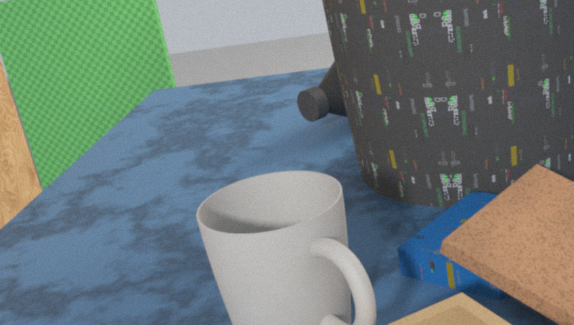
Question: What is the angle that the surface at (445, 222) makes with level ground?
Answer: 0°

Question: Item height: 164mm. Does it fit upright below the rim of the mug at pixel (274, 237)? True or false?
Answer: false

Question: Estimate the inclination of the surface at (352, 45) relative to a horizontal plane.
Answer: 87°

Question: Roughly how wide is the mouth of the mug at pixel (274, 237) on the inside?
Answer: 75mm

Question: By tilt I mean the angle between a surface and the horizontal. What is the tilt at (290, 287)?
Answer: 85°

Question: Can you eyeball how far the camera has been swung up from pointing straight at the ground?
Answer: 69°

